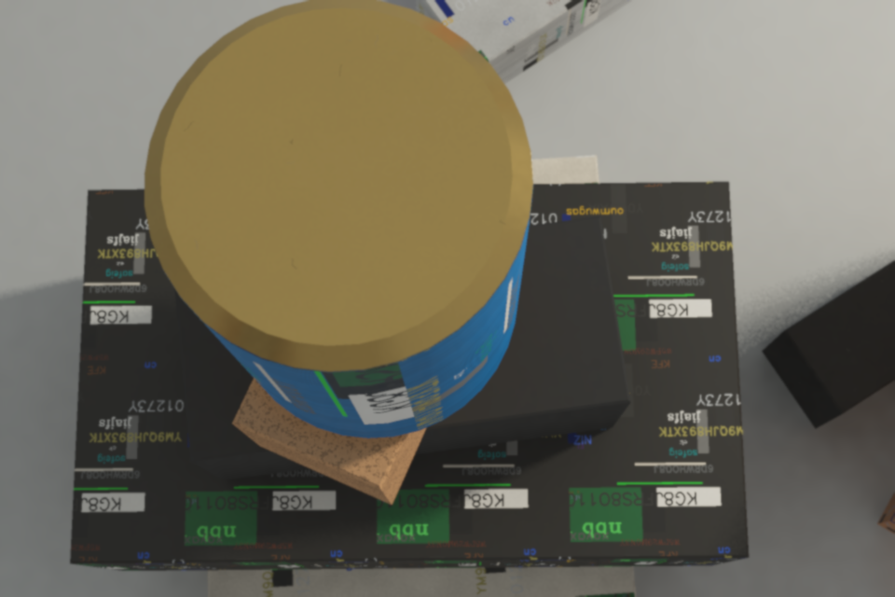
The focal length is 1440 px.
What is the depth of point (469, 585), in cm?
54.7
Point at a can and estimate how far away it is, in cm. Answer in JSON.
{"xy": [347, 211], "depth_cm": 26.8}
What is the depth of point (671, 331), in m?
0.487
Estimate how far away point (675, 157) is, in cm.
61.0
